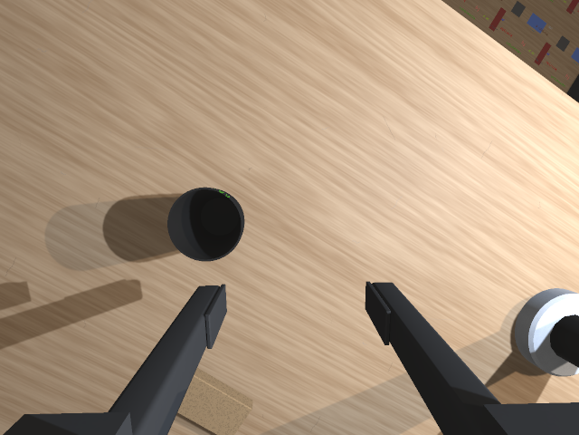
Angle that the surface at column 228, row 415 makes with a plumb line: 90°
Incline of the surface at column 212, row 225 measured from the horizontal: 0°
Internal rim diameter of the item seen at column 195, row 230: 5.1 centimetres
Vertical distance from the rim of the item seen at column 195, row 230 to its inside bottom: 7.0 centimetres
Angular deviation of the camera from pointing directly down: 7°
